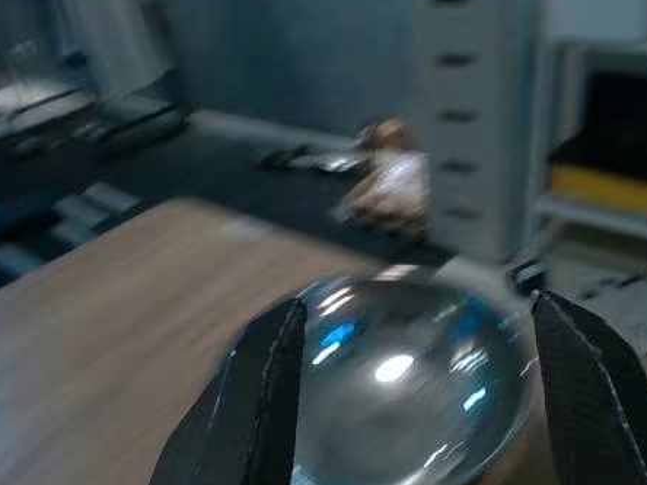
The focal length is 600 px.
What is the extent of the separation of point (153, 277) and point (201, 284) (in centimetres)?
5.8

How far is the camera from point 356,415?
0.33 m

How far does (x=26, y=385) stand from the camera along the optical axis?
19.08 inches

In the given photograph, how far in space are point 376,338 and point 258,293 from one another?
201 mm

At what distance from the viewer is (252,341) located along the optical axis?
0.287 feet

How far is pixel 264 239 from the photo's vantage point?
61.8cm

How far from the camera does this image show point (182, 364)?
469 mm

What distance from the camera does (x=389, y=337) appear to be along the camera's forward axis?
14.06 inches

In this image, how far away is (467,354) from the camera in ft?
1.10

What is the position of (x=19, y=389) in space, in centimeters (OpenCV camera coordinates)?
(-23.6, 11.5, 48.2)

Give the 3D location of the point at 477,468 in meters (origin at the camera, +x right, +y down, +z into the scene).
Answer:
(0.072, 0.106, 0.273)

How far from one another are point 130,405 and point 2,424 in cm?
9.6

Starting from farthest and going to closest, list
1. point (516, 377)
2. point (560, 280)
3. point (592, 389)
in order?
point (560, 280), point (516, 377), point (592, 389)

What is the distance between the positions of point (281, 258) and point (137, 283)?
14.1 centimetres

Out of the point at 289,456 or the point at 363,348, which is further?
the point at 363,348

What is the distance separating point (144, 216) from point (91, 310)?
19.0 cm

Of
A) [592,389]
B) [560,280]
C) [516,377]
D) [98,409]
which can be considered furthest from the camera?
[560,280]

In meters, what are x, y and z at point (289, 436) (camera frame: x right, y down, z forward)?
(-0.005, 0.027, 0.084)

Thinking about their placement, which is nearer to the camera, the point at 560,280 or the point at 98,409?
the point at 98,409

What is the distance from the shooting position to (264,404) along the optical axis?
7.5 cm

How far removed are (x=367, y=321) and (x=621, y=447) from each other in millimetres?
293

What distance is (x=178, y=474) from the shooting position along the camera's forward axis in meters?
0.07

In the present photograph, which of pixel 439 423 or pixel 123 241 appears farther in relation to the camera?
pixel 123 241
